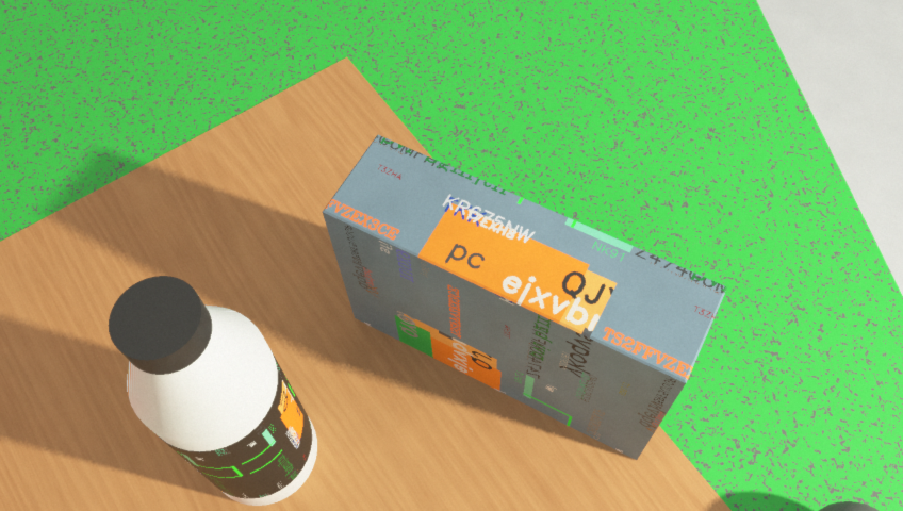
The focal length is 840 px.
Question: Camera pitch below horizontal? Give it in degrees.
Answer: 61

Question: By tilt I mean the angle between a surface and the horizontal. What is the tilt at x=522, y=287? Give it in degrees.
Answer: 0

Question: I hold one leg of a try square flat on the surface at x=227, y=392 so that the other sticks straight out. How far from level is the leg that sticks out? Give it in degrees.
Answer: 23

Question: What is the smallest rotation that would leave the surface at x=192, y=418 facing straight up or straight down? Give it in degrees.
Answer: 67

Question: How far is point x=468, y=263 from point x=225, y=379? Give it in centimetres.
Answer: 10.3

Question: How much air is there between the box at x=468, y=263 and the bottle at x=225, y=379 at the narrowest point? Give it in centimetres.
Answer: 5.5

